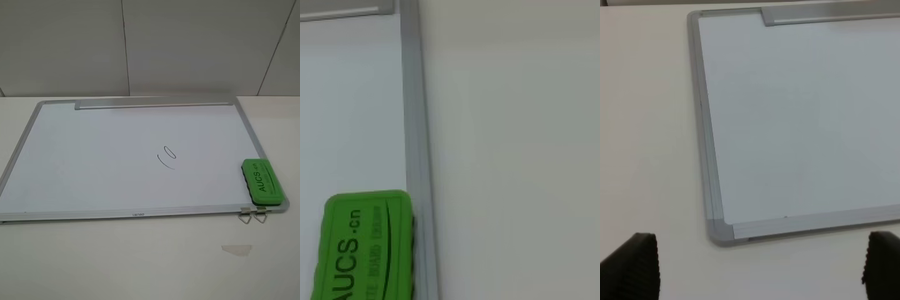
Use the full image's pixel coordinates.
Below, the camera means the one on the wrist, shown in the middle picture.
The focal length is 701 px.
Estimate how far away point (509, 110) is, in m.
0.545
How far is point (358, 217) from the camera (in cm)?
44.9
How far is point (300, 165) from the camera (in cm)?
51.2
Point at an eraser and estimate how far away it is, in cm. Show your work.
Pixel: (364, 274)
Endpoints: (315, 275), (412, 277)
Size in pixels = √((412 - 315)² + (277 - 275)²) = 97 px
True size ≈ 5.9 cm
Distance from the camera = focal length × true size / size in pixels = 701 × 5.9 / 97 = 42.6 cm
